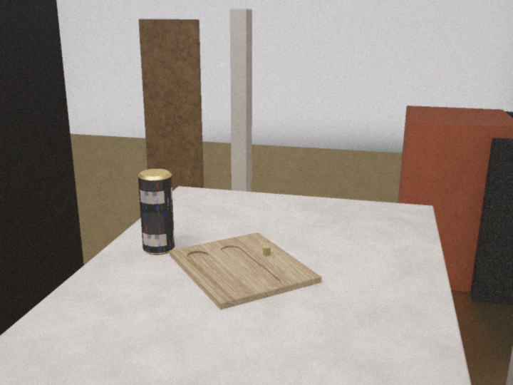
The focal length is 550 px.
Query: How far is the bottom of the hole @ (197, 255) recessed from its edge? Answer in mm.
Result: 4
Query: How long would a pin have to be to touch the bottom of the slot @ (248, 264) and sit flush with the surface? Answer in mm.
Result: 3
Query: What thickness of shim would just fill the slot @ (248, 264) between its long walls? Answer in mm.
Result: 33
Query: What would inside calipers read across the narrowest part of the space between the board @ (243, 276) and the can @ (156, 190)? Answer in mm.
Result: 7
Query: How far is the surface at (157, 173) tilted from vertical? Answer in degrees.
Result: 89
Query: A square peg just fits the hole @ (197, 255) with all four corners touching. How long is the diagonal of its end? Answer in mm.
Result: 34
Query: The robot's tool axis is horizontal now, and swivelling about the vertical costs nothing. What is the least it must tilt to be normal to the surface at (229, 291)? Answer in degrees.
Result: 90
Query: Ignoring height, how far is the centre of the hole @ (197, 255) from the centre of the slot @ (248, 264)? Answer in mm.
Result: 89
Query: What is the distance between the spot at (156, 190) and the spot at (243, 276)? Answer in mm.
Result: 195
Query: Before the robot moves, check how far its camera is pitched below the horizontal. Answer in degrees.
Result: 18
